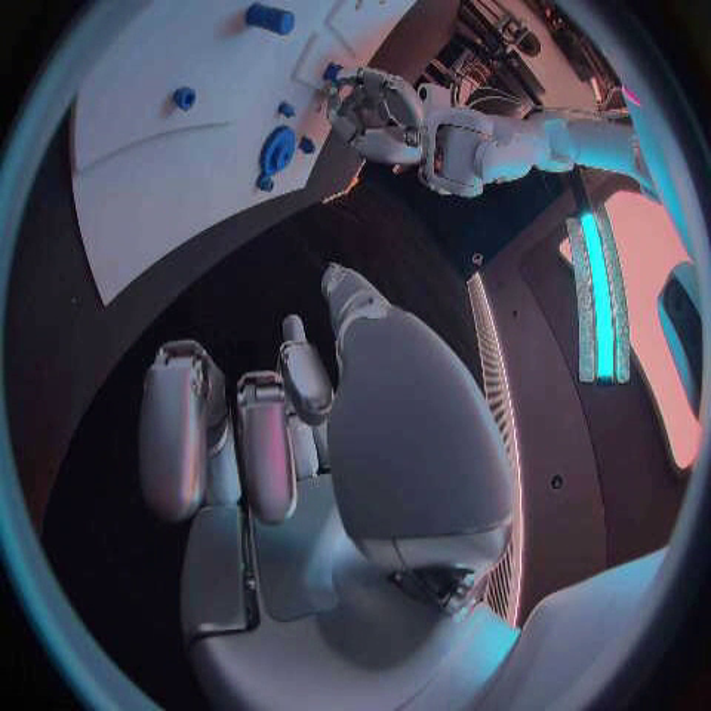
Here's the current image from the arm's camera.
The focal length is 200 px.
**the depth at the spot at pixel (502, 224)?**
227.0 centimetres

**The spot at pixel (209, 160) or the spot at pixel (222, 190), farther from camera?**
the spot at pixel (222, 190)

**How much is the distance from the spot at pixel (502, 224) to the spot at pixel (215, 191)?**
356.6 centimetres

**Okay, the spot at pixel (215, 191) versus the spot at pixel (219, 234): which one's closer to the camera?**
the spot at pixel (215, 191)

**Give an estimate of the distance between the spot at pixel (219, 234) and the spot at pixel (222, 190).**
7.2 centimetres

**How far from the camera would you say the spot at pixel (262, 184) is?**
22.4 centimetres

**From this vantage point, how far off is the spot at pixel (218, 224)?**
21.8 centimetres

